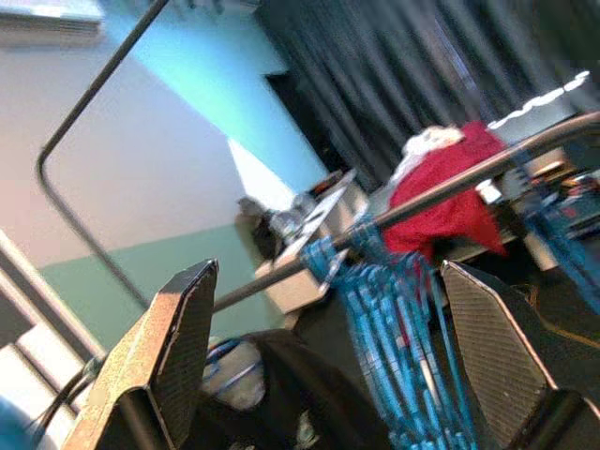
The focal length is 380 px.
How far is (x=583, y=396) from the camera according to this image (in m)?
0.064

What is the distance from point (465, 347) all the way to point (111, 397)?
8.2 cm

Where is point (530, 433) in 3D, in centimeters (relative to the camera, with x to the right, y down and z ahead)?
(4.2, 3.9, 7.0)

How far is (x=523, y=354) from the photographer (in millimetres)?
74

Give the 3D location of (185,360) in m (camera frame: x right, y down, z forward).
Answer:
(-0.023, 0.028, 0.078)

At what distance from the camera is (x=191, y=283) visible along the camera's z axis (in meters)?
0.092

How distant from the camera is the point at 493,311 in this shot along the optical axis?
0.278 feet

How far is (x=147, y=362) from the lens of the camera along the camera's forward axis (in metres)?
0.070

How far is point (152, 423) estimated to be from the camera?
0.068 m

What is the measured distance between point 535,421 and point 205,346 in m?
0.068

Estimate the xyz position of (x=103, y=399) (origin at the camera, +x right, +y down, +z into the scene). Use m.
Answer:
(-0.034, 0.031, 0.067)

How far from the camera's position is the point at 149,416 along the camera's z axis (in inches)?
2.66

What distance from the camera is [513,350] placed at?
0.253 ft

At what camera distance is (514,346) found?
7.7 centimetres

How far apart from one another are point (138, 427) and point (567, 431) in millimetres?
75
